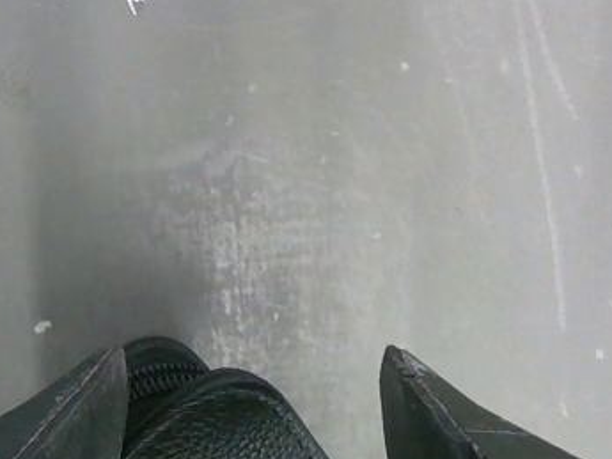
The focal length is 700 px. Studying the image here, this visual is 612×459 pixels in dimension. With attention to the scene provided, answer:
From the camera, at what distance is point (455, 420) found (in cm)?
10.2

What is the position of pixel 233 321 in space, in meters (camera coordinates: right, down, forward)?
(-0.020, 0.025, 0.187)

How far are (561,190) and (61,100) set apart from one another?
0.535ft

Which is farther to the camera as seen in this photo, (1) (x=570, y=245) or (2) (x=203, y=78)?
(1) (x=570, y=245)

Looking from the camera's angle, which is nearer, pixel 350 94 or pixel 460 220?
pixel 350 94

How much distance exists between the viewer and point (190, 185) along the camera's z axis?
0.585 feet

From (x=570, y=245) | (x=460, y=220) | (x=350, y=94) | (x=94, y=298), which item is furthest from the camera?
(x=570, y=245)

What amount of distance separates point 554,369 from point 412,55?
12.1 centimetres

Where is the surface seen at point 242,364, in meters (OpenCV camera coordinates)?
(-0.018, 0.037, 0.190)

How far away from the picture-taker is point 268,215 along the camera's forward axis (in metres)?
0.189

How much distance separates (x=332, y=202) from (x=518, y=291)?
0.256 feet

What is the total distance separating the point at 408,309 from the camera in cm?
21.4

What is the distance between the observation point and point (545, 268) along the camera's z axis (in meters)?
0.239

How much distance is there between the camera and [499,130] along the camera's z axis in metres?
0.223

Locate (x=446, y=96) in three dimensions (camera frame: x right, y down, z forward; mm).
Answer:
(41, -39, 213)

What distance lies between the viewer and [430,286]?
0.713 feet

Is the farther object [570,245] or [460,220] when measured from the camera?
[570,245]

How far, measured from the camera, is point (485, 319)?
0.229 m

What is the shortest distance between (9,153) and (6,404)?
0.061 m

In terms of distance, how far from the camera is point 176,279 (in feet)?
0.586

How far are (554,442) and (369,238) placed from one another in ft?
0.366

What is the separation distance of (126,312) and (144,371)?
0.67 inches

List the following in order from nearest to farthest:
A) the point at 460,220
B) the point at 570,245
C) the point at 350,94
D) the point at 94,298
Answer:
the point at 94,298 → the point at 350,94 → the point at 460,220 → the point at 570,245
